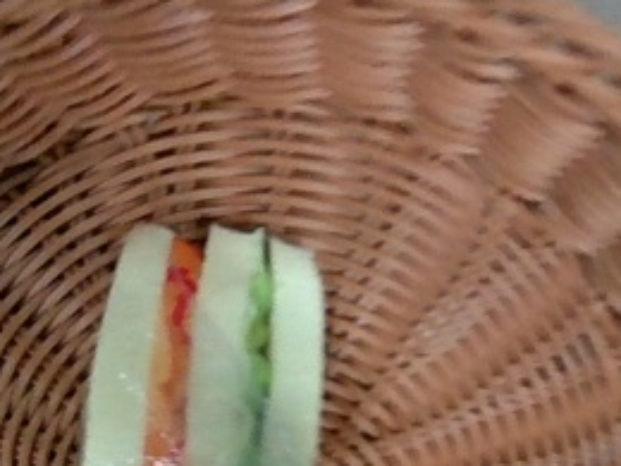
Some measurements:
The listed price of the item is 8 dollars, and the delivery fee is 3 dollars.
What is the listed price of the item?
8 dollars
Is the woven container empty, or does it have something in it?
It has something in it
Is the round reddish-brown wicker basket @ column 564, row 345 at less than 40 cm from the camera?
Yes
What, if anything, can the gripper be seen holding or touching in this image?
Nothing visible; no gripper is in view
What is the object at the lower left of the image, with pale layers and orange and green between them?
A sandwich
